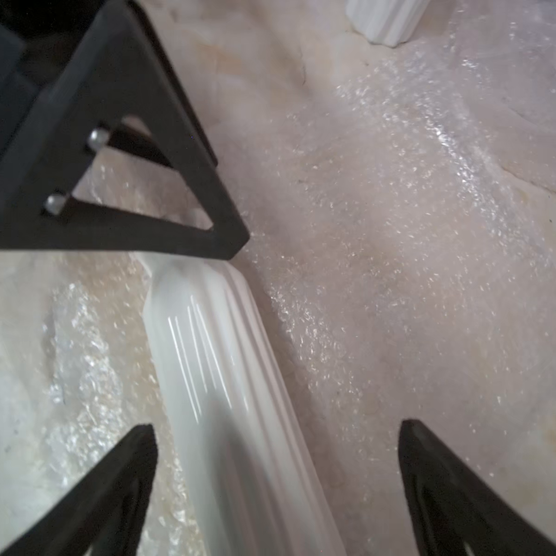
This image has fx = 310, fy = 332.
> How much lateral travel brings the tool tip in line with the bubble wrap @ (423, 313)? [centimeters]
11.5 centimetres to the right, more or less.
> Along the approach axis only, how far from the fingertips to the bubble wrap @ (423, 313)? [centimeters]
14.2 centimetres ahead.
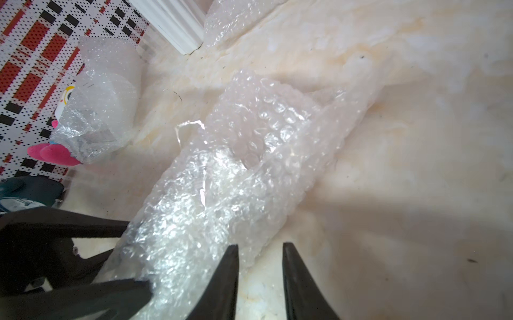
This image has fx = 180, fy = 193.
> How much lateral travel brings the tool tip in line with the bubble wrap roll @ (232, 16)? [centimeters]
3.8 centimetres to the left, more or less.
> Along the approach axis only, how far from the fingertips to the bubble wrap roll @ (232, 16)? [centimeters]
23.6 centimetres ahead.
